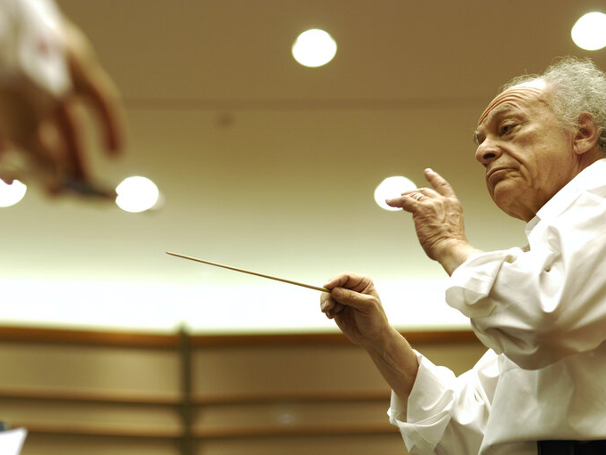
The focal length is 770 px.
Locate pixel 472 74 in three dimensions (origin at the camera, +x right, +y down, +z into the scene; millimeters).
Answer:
(734, -661, 3352)

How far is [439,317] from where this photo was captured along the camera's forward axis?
4899 millimetres

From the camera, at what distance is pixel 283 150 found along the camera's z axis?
3856mm

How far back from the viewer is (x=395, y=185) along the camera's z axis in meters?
4.07

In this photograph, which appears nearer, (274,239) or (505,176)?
(505,176)

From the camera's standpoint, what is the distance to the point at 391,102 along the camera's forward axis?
11.5ft

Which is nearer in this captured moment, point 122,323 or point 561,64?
point 561,64

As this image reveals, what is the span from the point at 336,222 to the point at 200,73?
1.37m

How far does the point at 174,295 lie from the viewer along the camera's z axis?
15.9 feet

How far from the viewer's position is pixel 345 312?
5.49 feet

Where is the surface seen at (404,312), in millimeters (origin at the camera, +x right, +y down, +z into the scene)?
(636, 536, 4864)

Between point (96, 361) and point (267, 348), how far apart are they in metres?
1.02

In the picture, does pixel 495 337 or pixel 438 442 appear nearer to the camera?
pixel 495 337

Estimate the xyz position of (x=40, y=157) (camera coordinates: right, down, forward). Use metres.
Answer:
(-0.17, -0.05, 0.50)

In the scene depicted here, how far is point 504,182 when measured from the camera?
1571mm

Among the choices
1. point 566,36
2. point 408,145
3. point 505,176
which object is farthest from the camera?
point 408,145

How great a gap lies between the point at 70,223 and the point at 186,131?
974 millimetres

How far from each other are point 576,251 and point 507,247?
3607 millimetres

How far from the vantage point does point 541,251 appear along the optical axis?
1309 mm

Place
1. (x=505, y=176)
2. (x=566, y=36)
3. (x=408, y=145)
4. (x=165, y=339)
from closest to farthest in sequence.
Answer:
1. (x=505, y=176)
2. (x=566, y=36)
3. (x=408, y=145)
4. (x=165, y=339)

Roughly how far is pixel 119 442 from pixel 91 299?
2.87 ft

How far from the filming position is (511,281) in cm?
127

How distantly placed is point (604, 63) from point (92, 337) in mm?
3110
